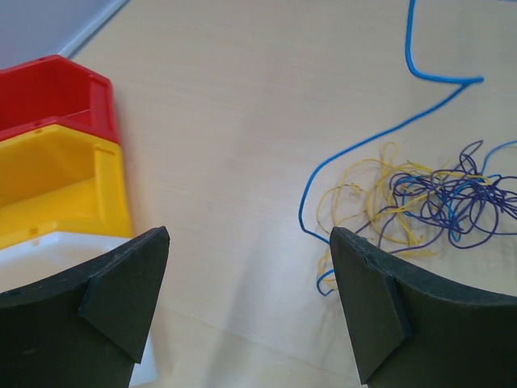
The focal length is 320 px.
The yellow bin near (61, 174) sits 28.8 cm from the gripper's fingertips.
